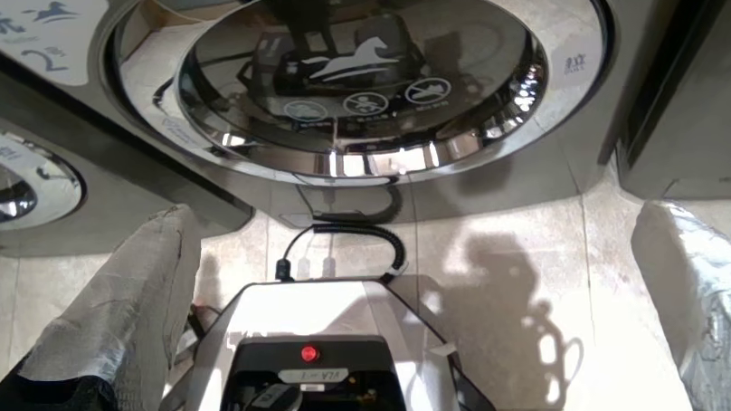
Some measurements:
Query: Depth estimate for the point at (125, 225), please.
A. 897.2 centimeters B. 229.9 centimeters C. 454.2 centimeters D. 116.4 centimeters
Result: D
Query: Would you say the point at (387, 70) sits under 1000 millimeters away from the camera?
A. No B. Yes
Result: B
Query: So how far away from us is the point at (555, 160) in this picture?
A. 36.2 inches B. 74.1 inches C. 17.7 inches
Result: A
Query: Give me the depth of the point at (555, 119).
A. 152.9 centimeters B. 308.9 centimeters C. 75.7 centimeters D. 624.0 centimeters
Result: C
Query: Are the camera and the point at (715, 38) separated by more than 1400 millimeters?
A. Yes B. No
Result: B
